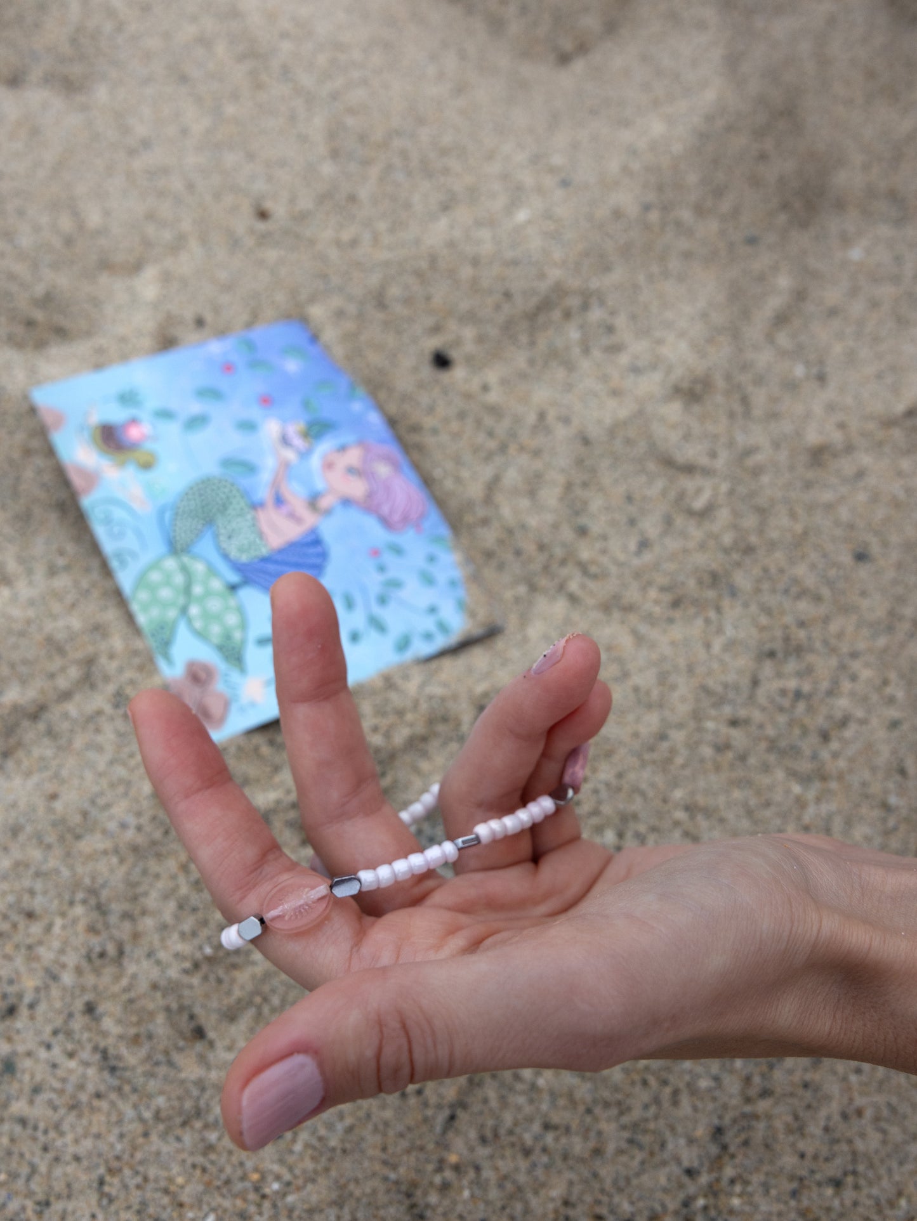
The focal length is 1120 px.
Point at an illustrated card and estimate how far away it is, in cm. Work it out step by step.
Location: (256, 512)
Edge pixels: (68, 380), (438, 651)
Apparent size = sqrt((438 - 68)**2 + (651 - 380)**2) = 459 px
Physical size ~ 11.5 cm
Distance from the camera = focal length * physical size / apparent size = 1120 * 11.5 / 459 = 28.1 cm
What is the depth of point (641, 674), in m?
0.27
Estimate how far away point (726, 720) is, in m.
0.27
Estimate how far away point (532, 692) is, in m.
0.19
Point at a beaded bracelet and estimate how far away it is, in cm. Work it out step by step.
Location: (418, 857)
Edge pixels: (220, 942), (582, 773)
Apparent size = sqrt((582 - 220)**2 + (942 - 773)**2) = 400 px
Physical size ~ 7.1 cm
Distance from the camera = focal length * physical size / apparent size = 1120 * 7.1 / 400 = 19.9 cm
